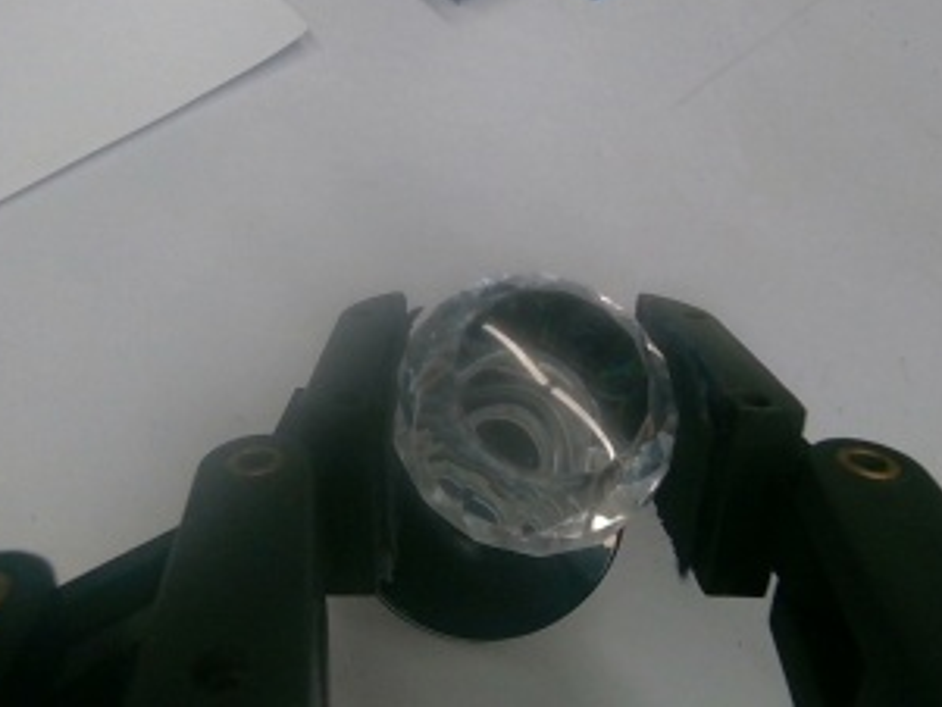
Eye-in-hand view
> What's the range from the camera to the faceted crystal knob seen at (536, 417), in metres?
0.089 metres
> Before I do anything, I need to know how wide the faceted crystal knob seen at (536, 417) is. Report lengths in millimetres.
35 millimetres
